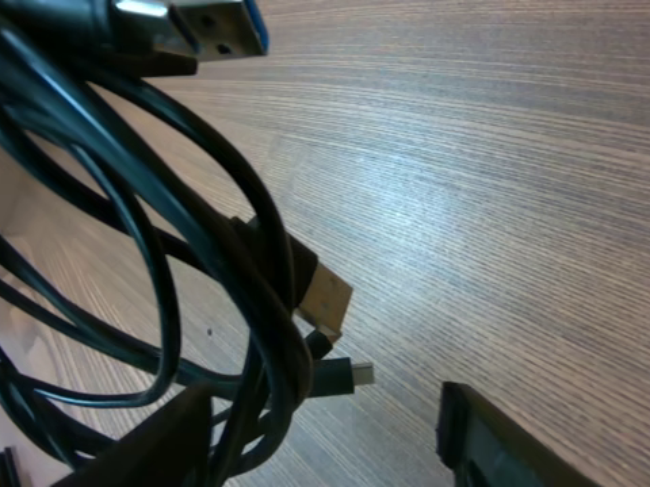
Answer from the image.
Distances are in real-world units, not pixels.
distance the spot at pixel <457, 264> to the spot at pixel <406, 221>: 0.042 m
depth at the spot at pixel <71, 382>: 0.474 m
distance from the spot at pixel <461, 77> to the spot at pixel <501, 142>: 0.054 m
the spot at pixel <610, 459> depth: 0.168 m
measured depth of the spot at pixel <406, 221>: 0.256 m
